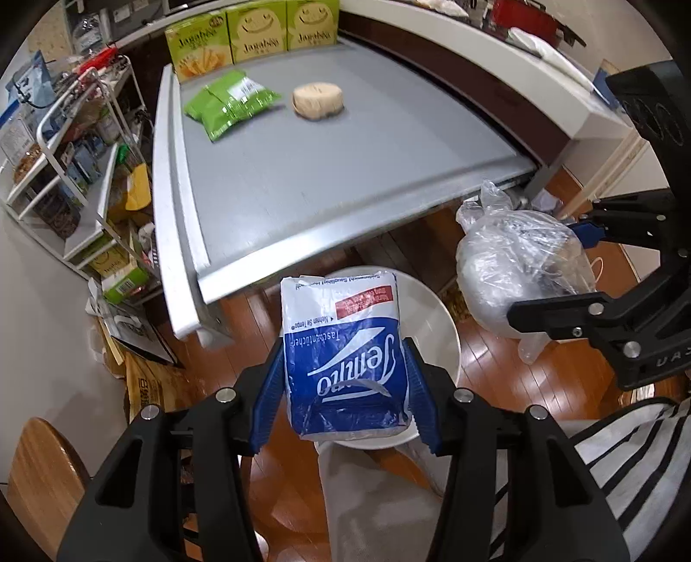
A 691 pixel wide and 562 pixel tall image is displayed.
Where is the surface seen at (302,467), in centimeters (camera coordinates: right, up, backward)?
(-12.9, -58.9, -69.4)

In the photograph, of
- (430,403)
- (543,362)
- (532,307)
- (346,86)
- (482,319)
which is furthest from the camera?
(543,362)

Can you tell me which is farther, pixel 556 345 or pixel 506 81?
pixel 556 345

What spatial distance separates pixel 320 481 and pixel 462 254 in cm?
86.1

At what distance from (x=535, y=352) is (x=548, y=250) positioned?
0.063m

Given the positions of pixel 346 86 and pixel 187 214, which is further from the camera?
pixel 346 86

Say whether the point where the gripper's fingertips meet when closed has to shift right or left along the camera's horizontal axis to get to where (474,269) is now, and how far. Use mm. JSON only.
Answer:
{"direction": "right", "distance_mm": 67}

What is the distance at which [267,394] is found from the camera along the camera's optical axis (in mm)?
81

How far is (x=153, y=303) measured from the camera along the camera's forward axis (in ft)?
2.784

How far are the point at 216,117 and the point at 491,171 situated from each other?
28.4 centimetres

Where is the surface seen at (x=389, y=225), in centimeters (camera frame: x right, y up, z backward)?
(3.3, 4.1, -18.4)

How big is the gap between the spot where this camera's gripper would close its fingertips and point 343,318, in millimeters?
38

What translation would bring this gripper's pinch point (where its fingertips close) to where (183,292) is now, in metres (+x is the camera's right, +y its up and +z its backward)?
(-0.095, 0.029, -0.008)

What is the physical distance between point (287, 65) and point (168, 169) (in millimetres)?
283

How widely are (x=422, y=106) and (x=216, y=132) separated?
0.789 ft

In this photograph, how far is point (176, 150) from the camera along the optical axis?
0.703 feet

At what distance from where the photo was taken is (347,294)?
4.08 inches

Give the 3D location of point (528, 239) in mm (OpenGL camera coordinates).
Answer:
(98, 23, -114)

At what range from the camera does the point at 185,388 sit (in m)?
0.675

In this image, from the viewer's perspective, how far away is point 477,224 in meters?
0.141

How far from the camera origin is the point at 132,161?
659mm

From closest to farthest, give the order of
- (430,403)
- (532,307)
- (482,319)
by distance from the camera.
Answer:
(430,403)
(532,307)
(482,319)

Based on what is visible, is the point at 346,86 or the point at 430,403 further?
the point at 346,86

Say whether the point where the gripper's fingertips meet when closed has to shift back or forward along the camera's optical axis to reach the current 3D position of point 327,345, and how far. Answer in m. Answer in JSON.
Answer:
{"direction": "back", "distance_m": 0.033}

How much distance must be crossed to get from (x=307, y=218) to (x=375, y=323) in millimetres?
112

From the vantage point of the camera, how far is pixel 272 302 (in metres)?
0.908

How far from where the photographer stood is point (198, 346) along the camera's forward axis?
2.675 feet
